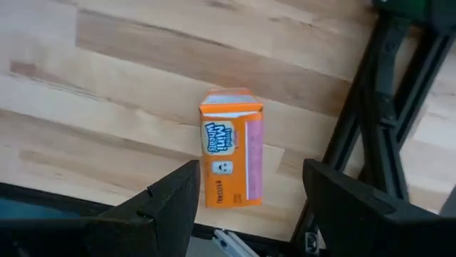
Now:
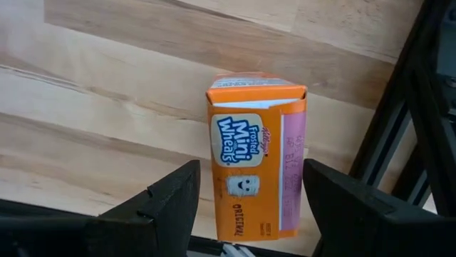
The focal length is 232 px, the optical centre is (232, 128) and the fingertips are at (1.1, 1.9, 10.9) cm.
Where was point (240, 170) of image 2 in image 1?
[220, 157]
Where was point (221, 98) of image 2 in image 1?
[207, 111]
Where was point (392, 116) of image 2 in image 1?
[348, 123]
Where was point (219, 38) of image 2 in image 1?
[212, 61]
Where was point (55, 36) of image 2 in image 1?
[83, 57]
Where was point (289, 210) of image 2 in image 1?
[254, 185]
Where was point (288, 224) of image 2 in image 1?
[253, 195]
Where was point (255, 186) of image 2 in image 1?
[230, 168]
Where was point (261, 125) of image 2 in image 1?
[232, 128]
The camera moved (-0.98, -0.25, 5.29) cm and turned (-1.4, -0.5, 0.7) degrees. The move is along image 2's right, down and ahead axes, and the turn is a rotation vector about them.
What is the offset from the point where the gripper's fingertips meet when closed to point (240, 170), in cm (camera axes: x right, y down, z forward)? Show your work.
Match in image 1: (220, 157)
Lens distortion: small
With the camera's turn undone = (220, 157) rotated by (1.4, 0.5, -0.7) degrees = (222, 151)
Parallax in y = 151 − 170 = -19 px
Pixels from centre = 151 − 128 = 23 px
Depth = (focal length × move down − pixels from centre × move ahead) / parallax = (232 × (-0.25) − 23 × 5.29) / (-19) = (-58 − 121.67) / (-19) = -179.67 / (-19) = 9.5 cm
Right of the camera = (x − centre x) × depth / focal length = (240 − 232) × 9.5 / 232 = 0.3 cm
Down from the camera = (y − centre y) × depth / focal length = (170 − 128) × 9.5 / 232 = 1.7 cm
From the fingertips = (right, down, depth) − fingertips = (0.3, 1.7, 9.5) − (1.1, 1.9, 10.9) = (-0.8, -0.2, -1.4) cm
Between the fingers? yes
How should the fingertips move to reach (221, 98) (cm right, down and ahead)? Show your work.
Match in image 1: (207, 111)
Lens distortion: small, but the parallax is too slight for a reliable depth
Estimated depth ≈ 9.2 cm
Right of the camera = (x − centre x) × depth / focal length = (221 − 232) × 9.2 / 232 = -0.4 cm
Down from the camera = (y − centre y) × depth / focal length = (98 − 128) × 9.2 / 232 = -1.2 cm
From the fingertips = (right, down, depth) − fingertips = (-0.4, -1.2, 9.2) − (1.1, 1.9, 10.9) = (-1.5, -3.1, -1.7) cm
Between the fingers? no
